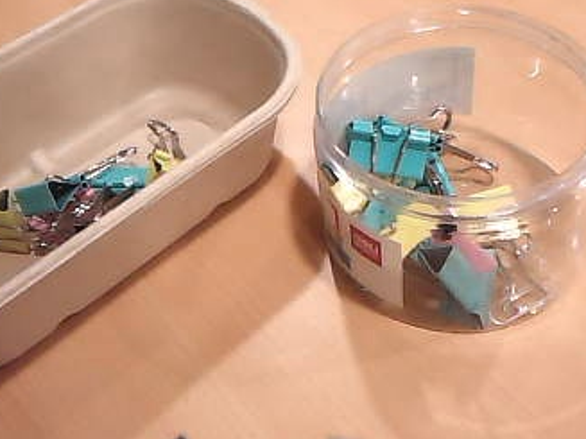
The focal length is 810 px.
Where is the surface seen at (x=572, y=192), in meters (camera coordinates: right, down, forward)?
(0.086, -0.008, 0.248)

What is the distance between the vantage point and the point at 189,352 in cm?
29.0

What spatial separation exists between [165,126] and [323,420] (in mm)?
151

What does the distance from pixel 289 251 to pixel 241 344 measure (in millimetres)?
42

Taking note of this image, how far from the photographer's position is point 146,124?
0.361 metres

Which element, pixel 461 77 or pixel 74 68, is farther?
pixel 74 68

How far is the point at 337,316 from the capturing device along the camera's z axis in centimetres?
29.2

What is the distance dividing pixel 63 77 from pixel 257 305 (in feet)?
0.441

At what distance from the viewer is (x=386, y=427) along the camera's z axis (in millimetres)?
264

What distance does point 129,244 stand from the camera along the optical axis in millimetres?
285

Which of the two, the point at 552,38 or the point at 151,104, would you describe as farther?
the point at 151,104

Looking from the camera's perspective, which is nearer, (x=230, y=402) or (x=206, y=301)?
(x=230, y=402)

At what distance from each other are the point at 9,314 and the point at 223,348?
0.071 m

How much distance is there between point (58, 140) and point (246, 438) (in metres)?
0.161

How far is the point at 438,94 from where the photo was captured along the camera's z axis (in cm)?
31.3

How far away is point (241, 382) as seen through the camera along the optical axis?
28.0 cm

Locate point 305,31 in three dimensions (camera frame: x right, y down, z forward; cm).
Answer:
(0.6, -9.4, 39.9)

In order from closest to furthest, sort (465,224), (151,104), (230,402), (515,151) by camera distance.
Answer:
(465,224)
(230,402)
(515,151)
(151,104)

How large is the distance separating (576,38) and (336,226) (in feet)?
0.578

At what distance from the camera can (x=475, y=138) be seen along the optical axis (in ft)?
1.103

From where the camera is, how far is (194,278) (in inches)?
12.18

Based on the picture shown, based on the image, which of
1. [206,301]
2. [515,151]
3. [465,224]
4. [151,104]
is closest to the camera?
[465,224]

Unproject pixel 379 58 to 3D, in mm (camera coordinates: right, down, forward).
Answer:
(31, -59, 291)
